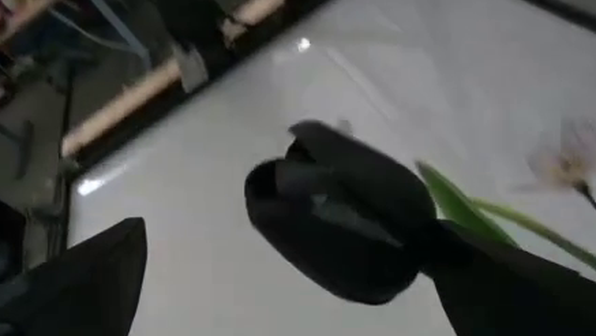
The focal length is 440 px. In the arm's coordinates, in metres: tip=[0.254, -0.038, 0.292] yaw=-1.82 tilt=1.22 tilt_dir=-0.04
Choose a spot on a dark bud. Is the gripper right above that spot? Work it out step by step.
Dark bud: pixel (344, 216)
Going straight down, the gripper lands at: (298, 239)
Gap right in the picture ≈ 0.014 m
Gap up in the picture ≈ -0.001 m
Picture right, in the arm's axes = (cos(yaw), sin(yaw)) = (cos(-1.82), sin(-1.82)) = (-0.247, -0.969)
Picture up, in the arm's axes = (-sin(yaw), cos(yaw)) = (0.969, -0.247)
Move = gap right × picture right + gap up × picture up = 0.014 × (-0.247, -0.969) + (-0.001) × (0.969, -0.247) = (-0.004, -0.013) m
Goal = tip + move = (0.254, -0.038) + (-0.004, -0.013) = (0.250, -0.051) m
Length of the move = √((-0.004)² + (-0.013)²) = 0.014 m
Lined up (within 0.02 m)? 0.014 < 0.02, so yes
